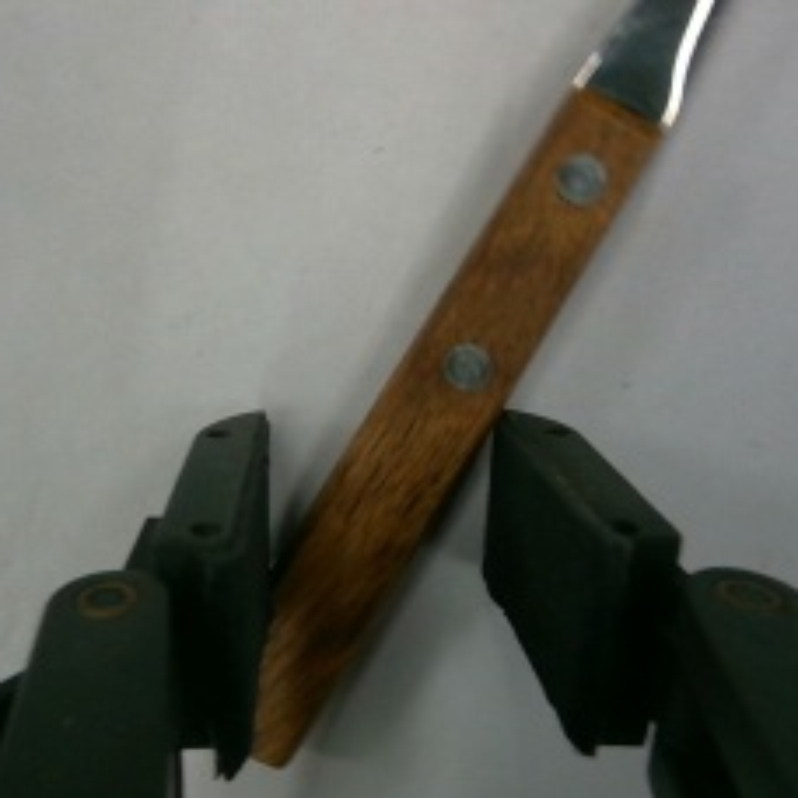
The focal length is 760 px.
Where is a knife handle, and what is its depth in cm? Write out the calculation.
Pixel: (439, 404)
Opposite edges: (379, 397), (473, 451)
Apparent size = √((473 - 379)² + (451 - 397)²) = 108 px
Physical size ≈ 1.4 cm
Depth = focal length × physical size / apparent size = 760 × 1.4 / 108 = 9.9 cm
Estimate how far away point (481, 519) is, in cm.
10.8
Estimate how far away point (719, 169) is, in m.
0.104
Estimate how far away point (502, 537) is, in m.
0.089
